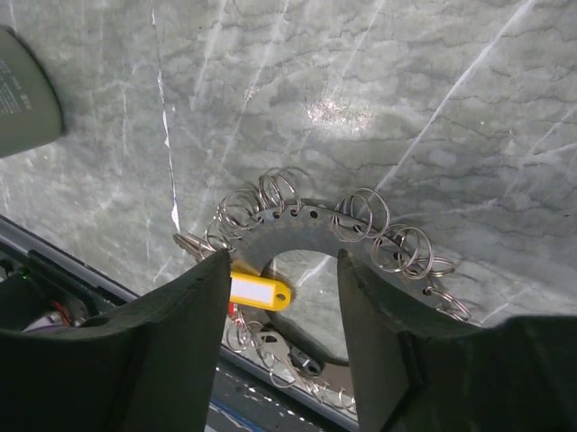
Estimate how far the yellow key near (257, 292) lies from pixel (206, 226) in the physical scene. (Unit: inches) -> Roughly 2.2 in.
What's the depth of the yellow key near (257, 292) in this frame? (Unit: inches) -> It's about 8.6 in away.
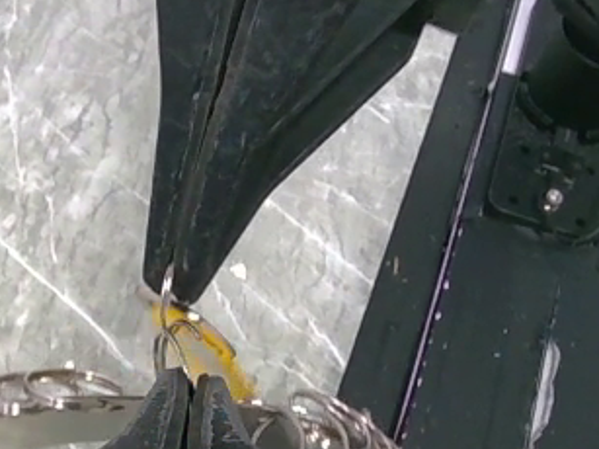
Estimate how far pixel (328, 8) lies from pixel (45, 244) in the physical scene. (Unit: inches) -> Roughly 13.1 in.
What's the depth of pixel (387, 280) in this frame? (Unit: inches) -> It's about 17.3 in away.
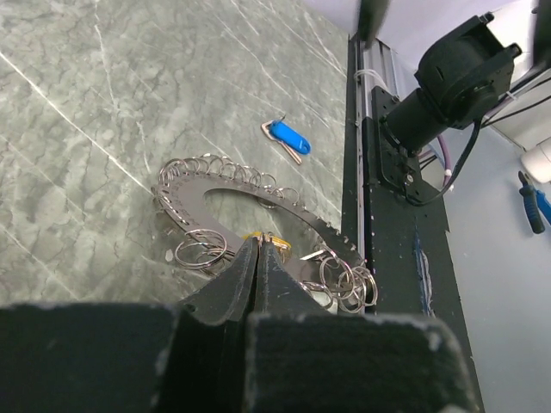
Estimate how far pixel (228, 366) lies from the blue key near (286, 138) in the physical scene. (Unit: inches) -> Roughly 11.5 in.
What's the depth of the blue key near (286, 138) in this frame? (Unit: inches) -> It's about 13.0 in away.
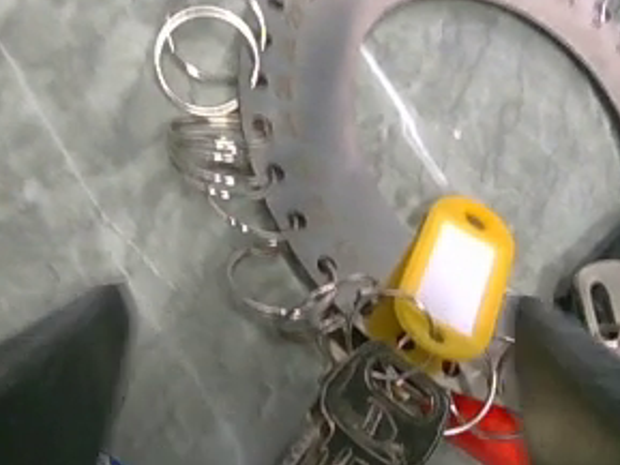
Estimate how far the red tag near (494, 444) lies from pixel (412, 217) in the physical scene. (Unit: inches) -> Roughly 2.1 in.
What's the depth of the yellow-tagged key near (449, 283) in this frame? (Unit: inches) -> It's about 6.9 in away.
